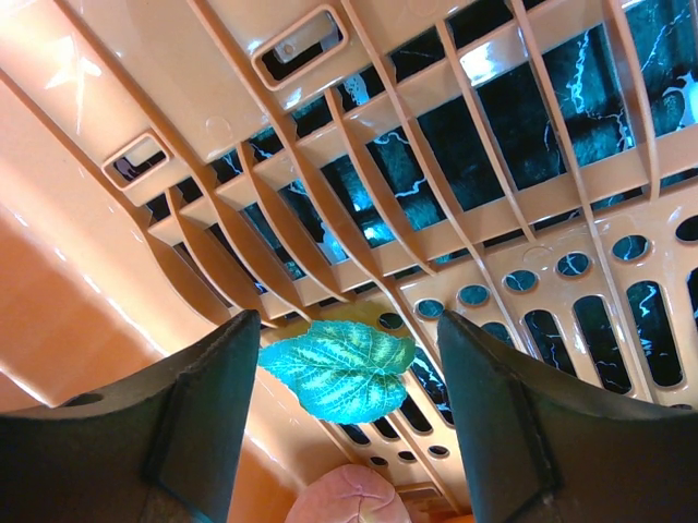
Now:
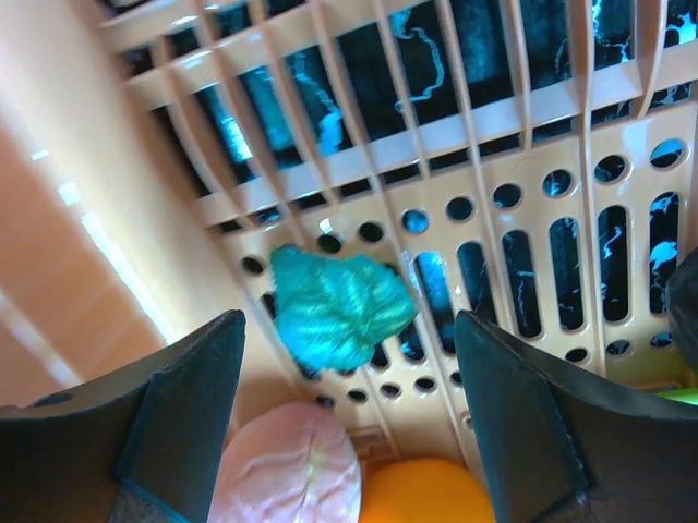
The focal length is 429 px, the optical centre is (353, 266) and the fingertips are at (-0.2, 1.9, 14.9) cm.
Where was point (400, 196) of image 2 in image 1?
[410, 290]
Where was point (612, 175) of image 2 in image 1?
[633, 254]
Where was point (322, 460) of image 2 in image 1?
out of view
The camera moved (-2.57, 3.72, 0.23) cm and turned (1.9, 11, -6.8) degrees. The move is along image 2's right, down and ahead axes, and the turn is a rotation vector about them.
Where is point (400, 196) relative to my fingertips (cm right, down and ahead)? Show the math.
Match in image 1: (410, 290)
Lens distortion: small
Corrected for the turn = (410, 290) rotated by (-1.9, -11, 6.8) degrees = (323, 306)
Parallax in y = 306 - 196 = 110 px
Pixels from centre = 306 - 266 = 40 px
Depth = (focal length * move down - pixels from centre * move ahead) / parallax = (429 * 3.72 - 40 * 0.23) / 110 = (1595.88 - 9.2) / 110 = 1586.68 / 110 = 14.4 cm
Right of the camera = (x - centre x) * depth / focal length = (400 - 353) * 14.4 / 429 = 1.6 cm
Down from the camera = (y - centre y) * depth / focal length = (196 - 266) * 14.4 / 429 = -2.3 cm
Offset = (right, down, depth) - fingertips = (1.6, -2.3, 14.4) - (-0.2, 1.9, 14.9) = (1.8, -4.2, -0.5) cm
Between the fingers? no
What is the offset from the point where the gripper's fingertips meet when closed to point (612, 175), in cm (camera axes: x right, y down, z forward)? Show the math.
Match in image 1: (633, 254)
Lens distortion: small
Corrected for the turn = (633, 254) rotated by (-1.9, -11, 6.8) degrees = (527, 294)
Parallax in y = 294 - 175 = 119 px
Pixels from centre = 294 - 266 = 28 px
Depth = (focal length * move down - pixels from centre * move ahead) / parallax = (429 * 3.72 - 28 * 0.23) / 119 = (1595.88 - 6.44) / 119 = 1589.44 / 119 = 13.4 cm
Right of the camera = (x - centre x) * depth / focal length = (612 - 353) * 13.4 / 429 = 8.1 cm
Down from the camera = (y - centre y) * depth / focal length = (175 - 266) * 13.4 / 429 = -2.8 cm
Offset = (right, down, depth) - fingertips = (8.1, -2.8, 13.4) - (-0.2, 1.9, 14.9) = (8.3, -4.7, -1.5) cm
Between the fingers? no
